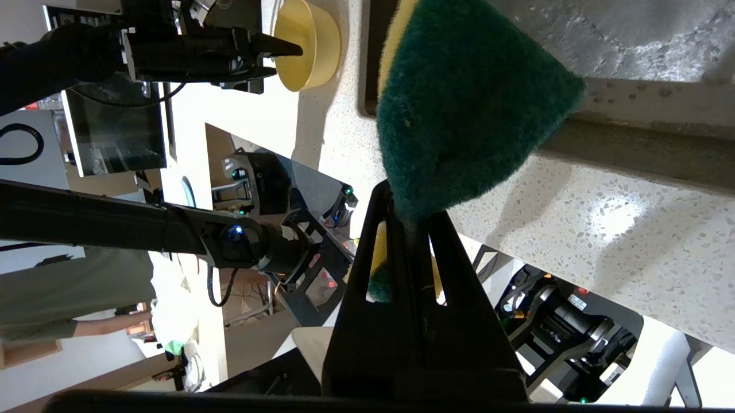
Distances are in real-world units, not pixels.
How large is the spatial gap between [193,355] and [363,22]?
171.2cm

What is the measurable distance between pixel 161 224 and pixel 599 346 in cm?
105.4

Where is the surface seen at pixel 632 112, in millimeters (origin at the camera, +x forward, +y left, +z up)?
(417, -303, 109)

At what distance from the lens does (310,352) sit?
0.331m

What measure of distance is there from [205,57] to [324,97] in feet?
0.553

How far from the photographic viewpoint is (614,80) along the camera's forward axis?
1.407ft

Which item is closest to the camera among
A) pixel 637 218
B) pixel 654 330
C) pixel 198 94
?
pixel 637 218

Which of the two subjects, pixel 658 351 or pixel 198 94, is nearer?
pixel 658 351

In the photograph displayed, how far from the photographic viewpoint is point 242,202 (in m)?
2.574

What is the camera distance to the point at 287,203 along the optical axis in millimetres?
2537

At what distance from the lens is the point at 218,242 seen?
568 mm

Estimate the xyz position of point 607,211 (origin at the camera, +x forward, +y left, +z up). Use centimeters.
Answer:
(27.9, -18.3, -0.3)

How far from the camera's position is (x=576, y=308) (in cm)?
94.4

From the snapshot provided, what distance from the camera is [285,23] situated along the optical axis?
52.1 cm

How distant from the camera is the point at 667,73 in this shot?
1.281 feet

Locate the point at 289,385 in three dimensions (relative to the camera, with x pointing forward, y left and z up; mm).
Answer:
(310, 66, -151)

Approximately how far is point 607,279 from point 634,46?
28.9 cm

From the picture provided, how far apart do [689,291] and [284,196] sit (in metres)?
2.458

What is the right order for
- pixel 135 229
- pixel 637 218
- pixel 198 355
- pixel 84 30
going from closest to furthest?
pixel 637 218, pixel 84 30, pixel 135 229, pixel 198 355

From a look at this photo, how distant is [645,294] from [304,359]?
27.7cm

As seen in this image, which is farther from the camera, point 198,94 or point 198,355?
point 198,355

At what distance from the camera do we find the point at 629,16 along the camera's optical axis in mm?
410

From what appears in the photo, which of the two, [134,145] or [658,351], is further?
[134,145]
